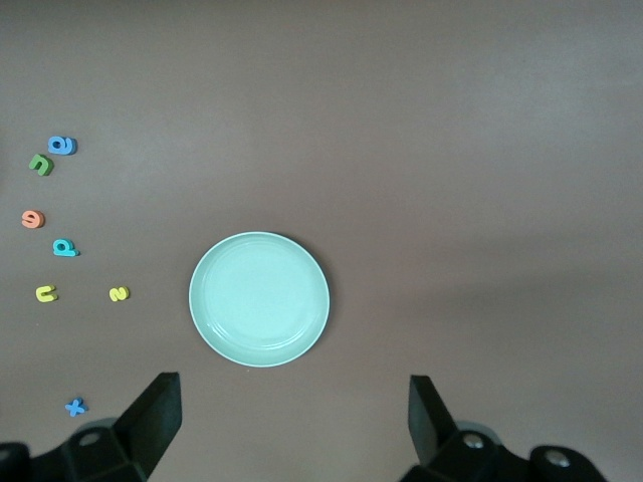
> What depth would a depth sensor at the camera report for the spot at pixel (6, 255)?
56.9 cm
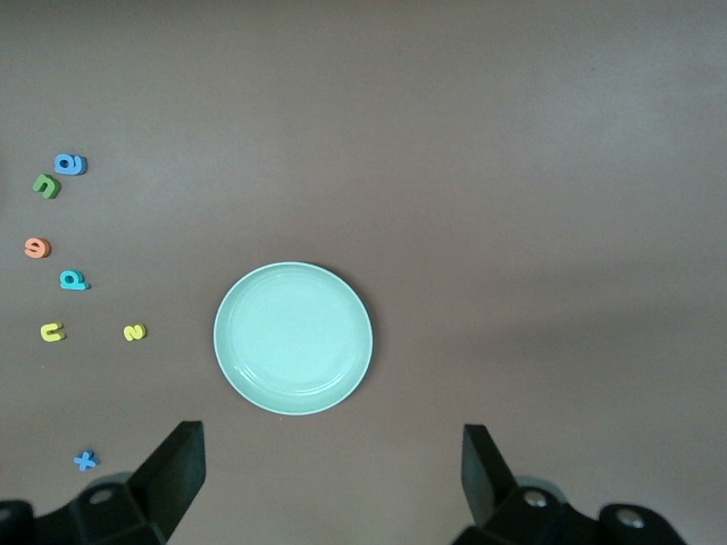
> What depth would a depth sensor at the camera report for the spot at pixel (607, 226)?
54.3 cm
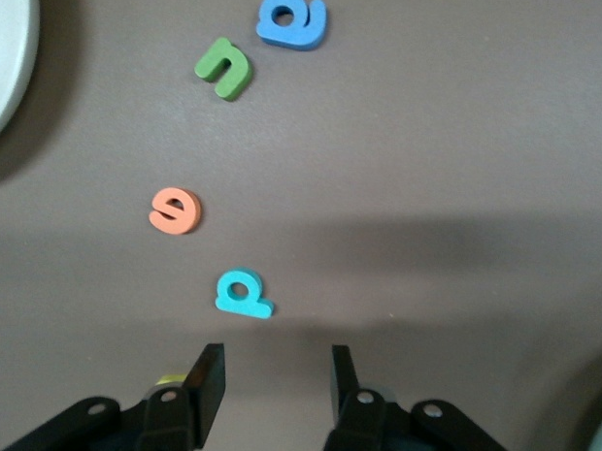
> What depth would a depth sensor at the camera report for the spot at pixel (89, 188)?
21.5 cm
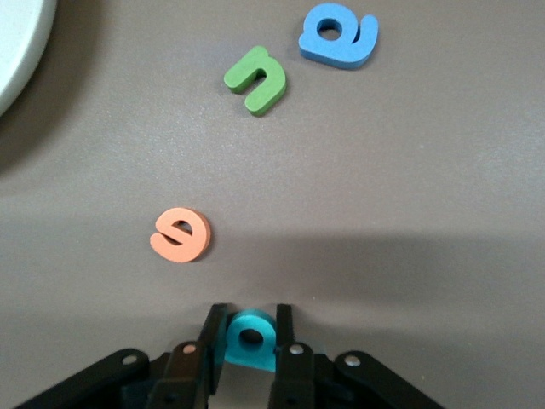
> What depth would a depth sensor at the camera report for the spot at pixel (180, 311)?
16.1 cm
